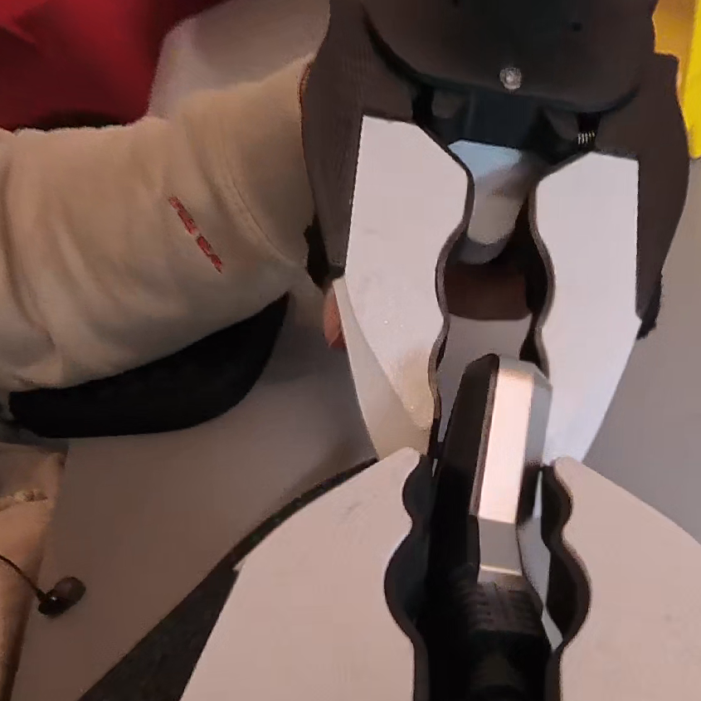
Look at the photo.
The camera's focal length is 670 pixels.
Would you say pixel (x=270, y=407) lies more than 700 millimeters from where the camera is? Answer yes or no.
no
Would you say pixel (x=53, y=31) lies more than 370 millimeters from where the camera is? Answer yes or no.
yes
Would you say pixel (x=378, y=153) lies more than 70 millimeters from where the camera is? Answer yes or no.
yes
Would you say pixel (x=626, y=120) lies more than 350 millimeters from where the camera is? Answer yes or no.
no
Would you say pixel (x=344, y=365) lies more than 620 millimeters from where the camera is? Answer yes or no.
no
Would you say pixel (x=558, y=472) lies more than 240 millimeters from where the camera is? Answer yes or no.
no
